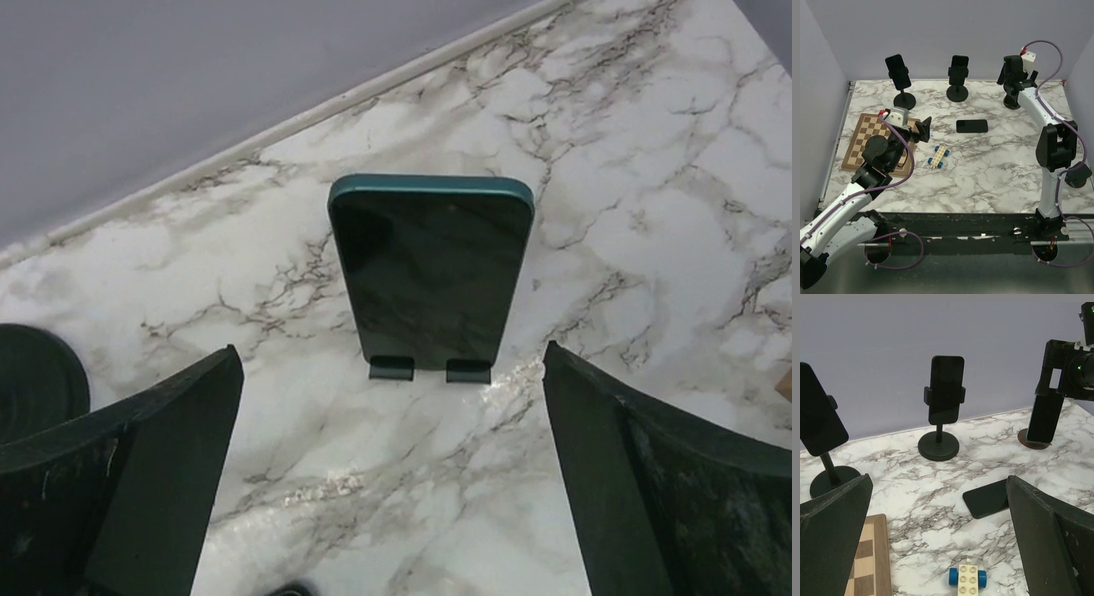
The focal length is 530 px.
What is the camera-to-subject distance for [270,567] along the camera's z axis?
309 mm

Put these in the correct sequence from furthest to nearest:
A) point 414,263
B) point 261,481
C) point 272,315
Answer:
point 272,315, point 261,481, point 414,263

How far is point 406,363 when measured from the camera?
0.294 m

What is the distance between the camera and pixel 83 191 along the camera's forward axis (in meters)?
0.356

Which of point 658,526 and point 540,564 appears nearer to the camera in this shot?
point 658,526

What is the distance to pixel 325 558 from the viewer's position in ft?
1.007

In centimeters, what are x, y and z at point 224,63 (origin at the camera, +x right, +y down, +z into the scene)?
(-10.0, -13.7, 30.8)

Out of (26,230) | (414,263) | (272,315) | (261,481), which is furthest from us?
(26,230)

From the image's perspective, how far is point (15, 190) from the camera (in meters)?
0.328

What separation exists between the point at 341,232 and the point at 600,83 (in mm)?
260

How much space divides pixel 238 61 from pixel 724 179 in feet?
1.030

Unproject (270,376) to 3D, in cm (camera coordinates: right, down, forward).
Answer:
(-7.8, 4.9, 33.2)

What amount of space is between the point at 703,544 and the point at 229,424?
11.5 cm

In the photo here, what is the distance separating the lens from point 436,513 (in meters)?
0.307

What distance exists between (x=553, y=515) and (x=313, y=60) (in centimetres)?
31.4

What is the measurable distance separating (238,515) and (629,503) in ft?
0.921

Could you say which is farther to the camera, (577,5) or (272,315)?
(577,5)

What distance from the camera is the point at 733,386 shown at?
0.307 meters

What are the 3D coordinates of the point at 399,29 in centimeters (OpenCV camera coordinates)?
(0.3, -17.7, 34.8)

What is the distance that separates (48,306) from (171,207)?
103 mm

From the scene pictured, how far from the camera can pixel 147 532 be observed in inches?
4.01

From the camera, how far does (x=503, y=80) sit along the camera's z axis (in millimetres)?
361

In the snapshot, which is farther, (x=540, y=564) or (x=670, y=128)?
(x=670, y=128)
